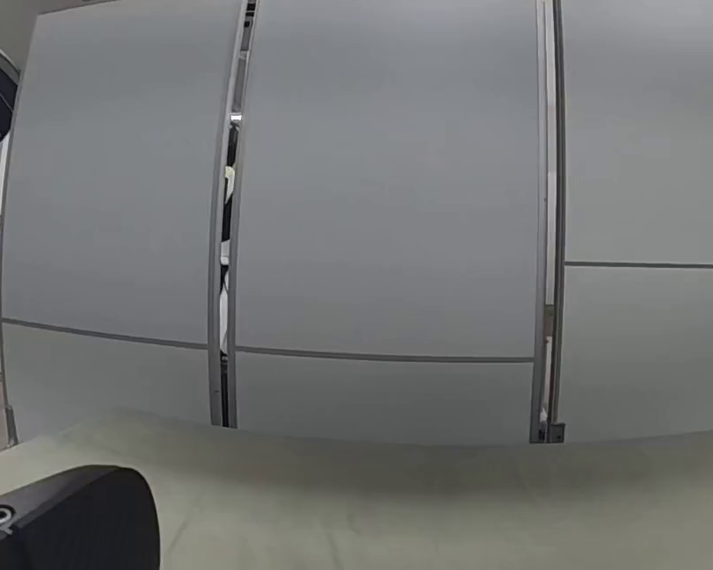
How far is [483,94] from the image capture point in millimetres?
1457

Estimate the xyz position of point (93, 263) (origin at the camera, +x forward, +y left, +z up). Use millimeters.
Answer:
(1605, 918, 56)

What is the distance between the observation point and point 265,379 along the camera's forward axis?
1.565 metres

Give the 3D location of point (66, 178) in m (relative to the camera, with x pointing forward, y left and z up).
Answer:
(1.608, 1.062, 0.350)

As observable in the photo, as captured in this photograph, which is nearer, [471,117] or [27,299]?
[471,117]

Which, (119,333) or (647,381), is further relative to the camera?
(119,333)

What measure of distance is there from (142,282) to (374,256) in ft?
2.546

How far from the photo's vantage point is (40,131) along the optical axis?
5.304 feet

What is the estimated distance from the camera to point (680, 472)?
2.740 feet

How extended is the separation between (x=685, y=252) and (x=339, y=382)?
3.965 feet

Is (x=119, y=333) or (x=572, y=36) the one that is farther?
(x=119, y=333)

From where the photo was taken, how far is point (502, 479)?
0.912 m

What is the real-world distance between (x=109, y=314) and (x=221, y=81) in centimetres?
86.6

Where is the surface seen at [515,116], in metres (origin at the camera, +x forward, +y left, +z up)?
(1.449, -0.493, 0.531)

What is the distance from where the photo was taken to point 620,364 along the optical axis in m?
1.439

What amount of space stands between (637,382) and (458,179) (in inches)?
35.04

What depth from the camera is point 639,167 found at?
1405 mm

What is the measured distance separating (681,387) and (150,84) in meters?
2.089

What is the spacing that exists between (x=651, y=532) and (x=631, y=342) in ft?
3.024

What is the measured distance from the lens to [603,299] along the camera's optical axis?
1437 mm

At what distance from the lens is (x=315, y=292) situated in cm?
153.8
